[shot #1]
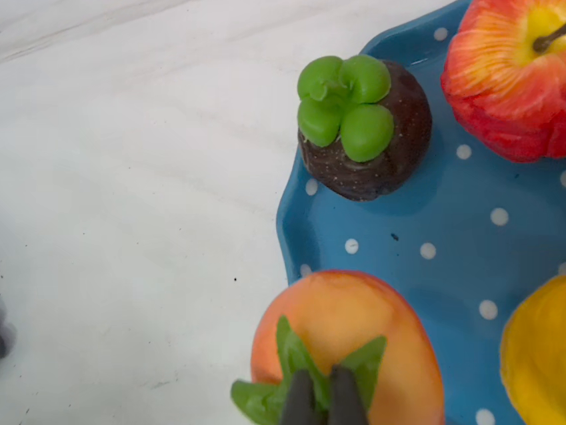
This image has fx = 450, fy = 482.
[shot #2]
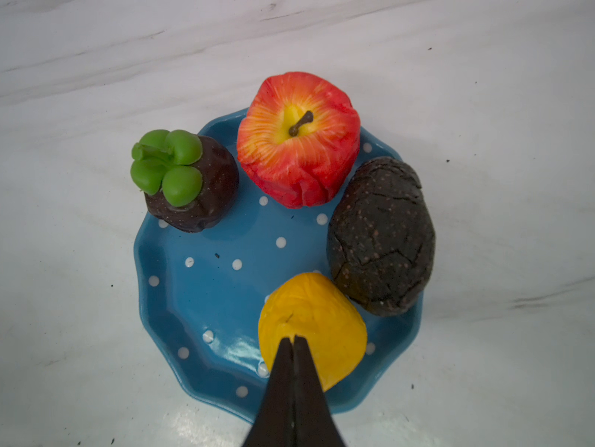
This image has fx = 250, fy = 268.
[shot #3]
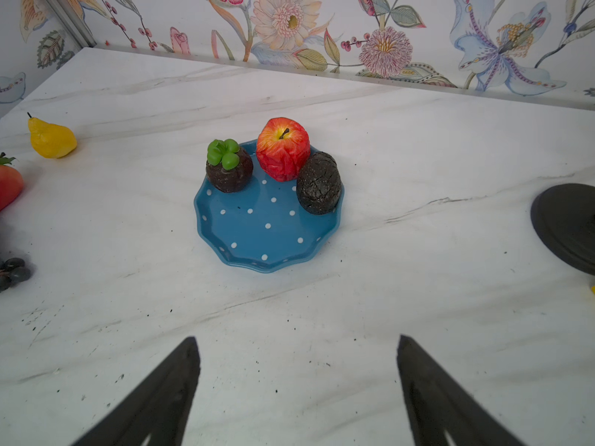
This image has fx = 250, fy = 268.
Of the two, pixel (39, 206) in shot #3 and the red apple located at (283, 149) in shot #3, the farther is pixel (39, 206) in shot #3.
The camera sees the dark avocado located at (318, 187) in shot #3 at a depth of 285 mm.
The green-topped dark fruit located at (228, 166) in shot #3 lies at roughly 307 mm from the camera.
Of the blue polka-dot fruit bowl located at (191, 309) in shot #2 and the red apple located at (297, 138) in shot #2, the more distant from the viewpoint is the blue polka-dot fruit bowl.
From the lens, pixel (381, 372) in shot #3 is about 255 mm away.
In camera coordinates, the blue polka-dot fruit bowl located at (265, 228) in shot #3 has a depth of 324 mm.
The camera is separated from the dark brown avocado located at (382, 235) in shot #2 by 116 mm.
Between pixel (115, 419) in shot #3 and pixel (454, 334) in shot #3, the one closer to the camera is pixel (115, 419) in shot #3.
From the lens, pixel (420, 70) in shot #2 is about 199 mm away.
